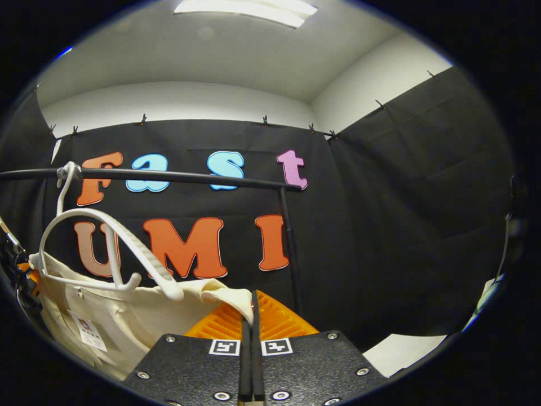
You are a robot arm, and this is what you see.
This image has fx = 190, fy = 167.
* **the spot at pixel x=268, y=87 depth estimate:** 187.3 centimetres
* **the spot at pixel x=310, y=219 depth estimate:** 100.0 centimetres
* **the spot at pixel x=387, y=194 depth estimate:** 93.8 centimetres
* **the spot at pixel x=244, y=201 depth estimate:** 91.2 centimetres
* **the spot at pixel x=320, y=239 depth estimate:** 98.3 centimetres
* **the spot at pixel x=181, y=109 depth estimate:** 138.6 centimetres
